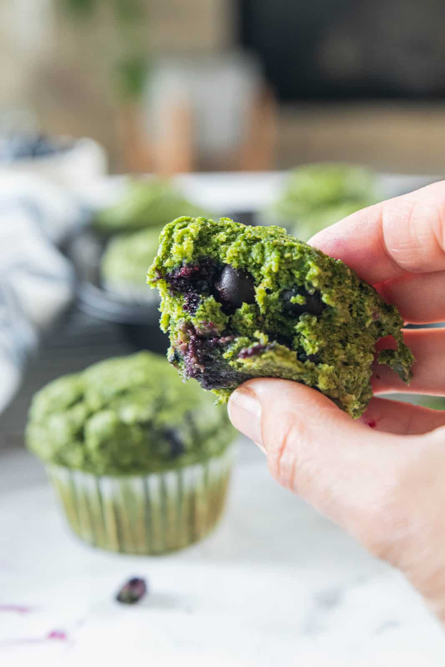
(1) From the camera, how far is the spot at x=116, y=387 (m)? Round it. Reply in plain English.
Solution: The depth of the spot at x=116, y=387 is 0.33 m.
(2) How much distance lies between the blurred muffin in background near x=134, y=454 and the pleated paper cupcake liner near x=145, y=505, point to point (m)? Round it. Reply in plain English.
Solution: Between the blurred muffin in background near x=134, y=454 and the pleated paper cupcake liner near x=145, y=505, the distance is 0.02 m.
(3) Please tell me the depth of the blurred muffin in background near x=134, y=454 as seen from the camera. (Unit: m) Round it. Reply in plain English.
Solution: The distance between the camera and the blurred muffin in background near x=134, y=454 comes out to 0.32 m.
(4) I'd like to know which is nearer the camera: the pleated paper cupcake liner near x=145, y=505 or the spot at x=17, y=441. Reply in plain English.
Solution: Weighing the pleated paper cupcake liner near x=145, y=505 against the spot at x=17, y=441 for camera distance, the nearer is the pleated paper cupcake liner near x=145, y=505.
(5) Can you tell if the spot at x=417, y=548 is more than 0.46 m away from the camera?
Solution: no
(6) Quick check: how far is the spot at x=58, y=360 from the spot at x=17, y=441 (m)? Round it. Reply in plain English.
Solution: Going straight from the spot at x=58, y=360 to the spot at x=17, y=441 covers 0.06 m.
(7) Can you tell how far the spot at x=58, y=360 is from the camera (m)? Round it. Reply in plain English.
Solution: Seen from the camera, the spot at x=58, y=360 lies at a depth of 0.45 m.
